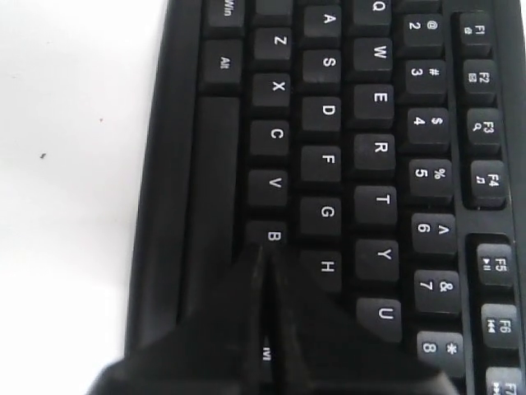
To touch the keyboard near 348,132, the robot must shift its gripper three centimetres to the right, four centimetres up and five centimetres forward.
